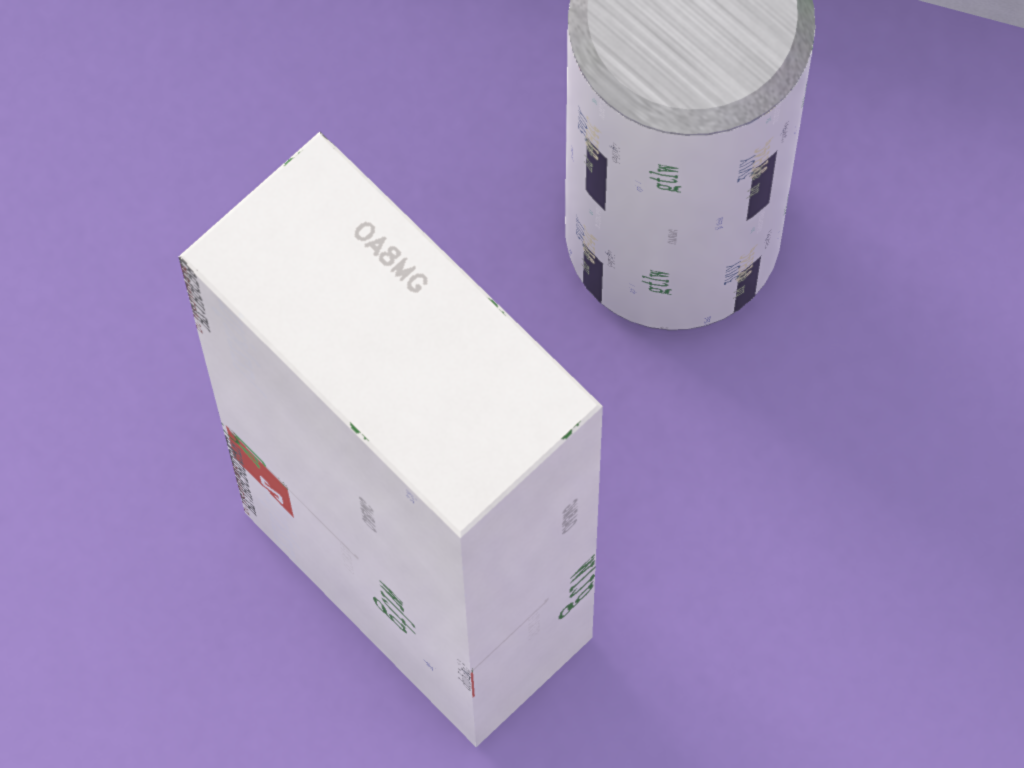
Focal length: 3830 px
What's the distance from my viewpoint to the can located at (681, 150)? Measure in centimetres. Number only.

82

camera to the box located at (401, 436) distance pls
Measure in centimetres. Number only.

74

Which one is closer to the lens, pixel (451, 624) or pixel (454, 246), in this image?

pixel (451, 624)

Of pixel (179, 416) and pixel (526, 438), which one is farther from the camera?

pixel (179, 416)

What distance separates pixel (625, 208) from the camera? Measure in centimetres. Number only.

86

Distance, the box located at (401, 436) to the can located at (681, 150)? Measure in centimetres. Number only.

12

